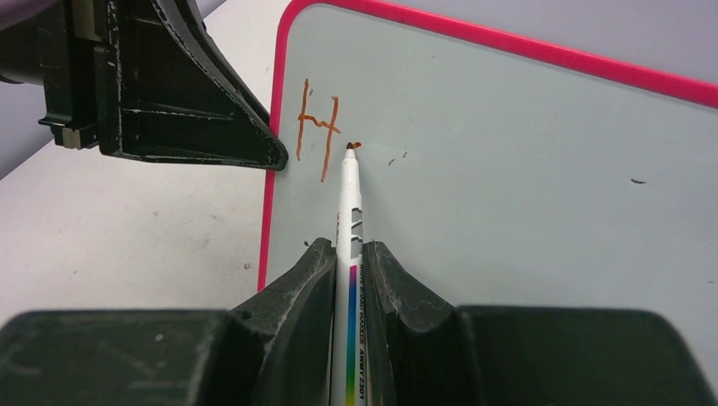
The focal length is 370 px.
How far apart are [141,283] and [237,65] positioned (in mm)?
348

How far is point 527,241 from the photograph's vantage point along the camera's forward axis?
0.516ft

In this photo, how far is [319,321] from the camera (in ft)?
0.253

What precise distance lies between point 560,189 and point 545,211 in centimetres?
1.1

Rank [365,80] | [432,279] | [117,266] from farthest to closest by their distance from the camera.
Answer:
[117,266] → [432,279] → [365,80]

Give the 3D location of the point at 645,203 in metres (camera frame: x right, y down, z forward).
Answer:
(0.104, 0.000, 0.131)

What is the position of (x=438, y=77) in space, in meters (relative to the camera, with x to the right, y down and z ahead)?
(0.034, -0.051, 0.150)

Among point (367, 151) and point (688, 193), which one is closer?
point (688, 193)

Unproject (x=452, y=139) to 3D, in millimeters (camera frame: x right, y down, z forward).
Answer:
(41, -27, 157)

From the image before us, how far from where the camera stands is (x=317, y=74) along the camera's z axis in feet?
0.579

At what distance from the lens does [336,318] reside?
0.118 meters

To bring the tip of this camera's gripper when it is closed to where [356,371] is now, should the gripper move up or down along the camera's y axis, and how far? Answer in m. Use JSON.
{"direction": "down", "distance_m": 0.031}

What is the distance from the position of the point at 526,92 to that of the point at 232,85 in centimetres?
13.5

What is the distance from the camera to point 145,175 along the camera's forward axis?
44.9 centimetres

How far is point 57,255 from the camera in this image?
0.394 meters

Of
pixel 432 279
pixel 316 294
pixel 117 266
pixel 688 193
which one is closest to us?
pixel 316 294

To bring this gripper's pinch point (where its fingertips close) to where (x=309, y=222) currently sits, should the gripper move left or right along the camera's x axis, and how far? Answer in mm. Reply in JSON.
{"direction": "left", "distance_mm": 24}

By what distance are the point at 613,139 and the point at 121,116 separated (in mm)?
203

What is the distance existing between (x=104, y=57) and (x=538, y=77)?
0.175 metres

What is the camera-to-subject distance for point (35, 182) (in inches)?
17.89

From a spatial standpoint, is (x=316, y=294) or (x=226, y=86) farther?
(x=226, y=86)

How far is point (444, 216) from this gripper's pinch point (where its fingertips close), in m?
0.051

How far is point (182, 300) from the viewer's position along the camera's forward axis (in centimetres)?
35.8

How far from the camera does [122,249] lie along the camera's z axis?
0.393 meters

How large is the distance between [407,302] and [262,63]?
1.813ft

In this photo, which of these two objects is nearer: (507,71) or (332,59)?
(507,71)

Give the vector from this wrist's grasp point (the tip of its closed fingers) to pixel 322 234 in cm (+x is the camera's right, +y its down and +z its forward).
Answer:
(-1.7, 0.0, 6.4)
